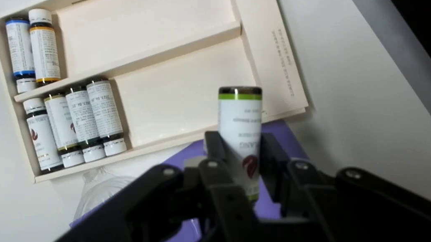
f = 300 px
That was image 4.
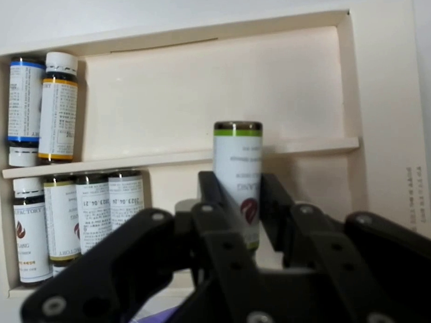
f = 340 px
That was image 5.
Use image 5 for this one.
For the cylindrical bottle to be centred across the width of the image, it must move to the right.
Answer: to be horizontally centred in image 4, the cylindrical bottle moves right.
